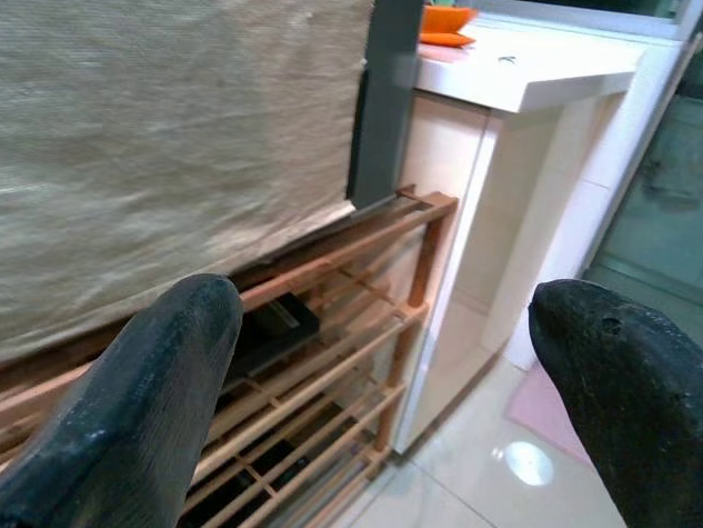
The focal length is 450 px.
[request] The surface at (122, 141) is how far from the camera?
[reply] Roughly 0.25 m
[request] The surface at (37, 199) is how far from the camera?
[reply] Roughly 0.23 m
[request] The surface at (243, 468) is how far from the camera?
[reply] Roughly 0.63 m
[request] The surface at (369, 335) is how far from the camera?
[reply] Roughly 0.65 m
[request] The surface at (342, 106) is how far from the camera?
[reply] Roughly 0.38 m
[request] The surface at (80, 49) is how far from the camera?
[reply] Roughly 0.22 m
